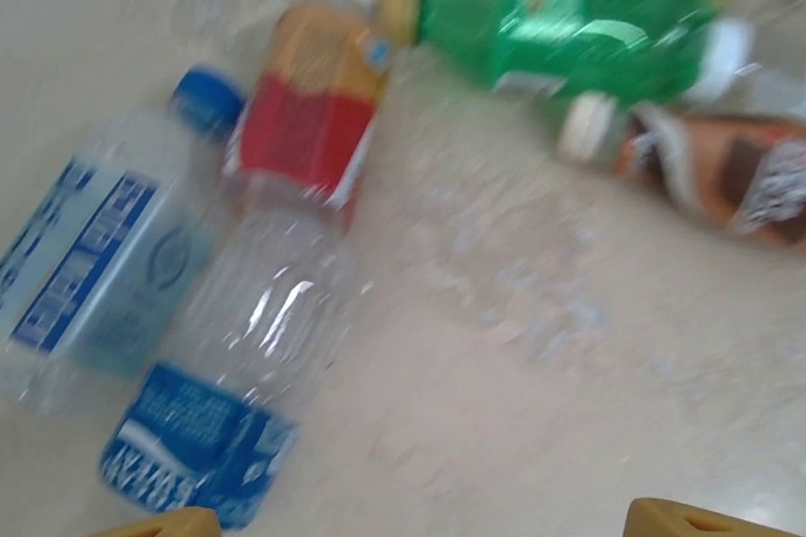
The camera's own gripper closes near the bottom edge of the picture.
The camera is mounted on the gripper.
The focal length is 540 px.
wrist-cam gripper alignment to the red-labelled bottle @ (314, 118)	Left 4 cm, up 5 cm.
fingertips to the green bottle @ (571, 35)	24 cm.
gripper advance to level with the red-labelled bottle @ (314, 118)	17 cm.
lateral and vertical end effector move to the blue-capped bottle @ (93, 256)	Left 12 cm, up 1 cm.
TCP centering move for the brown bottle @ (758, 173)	Right 15 cm, up 3 cm.
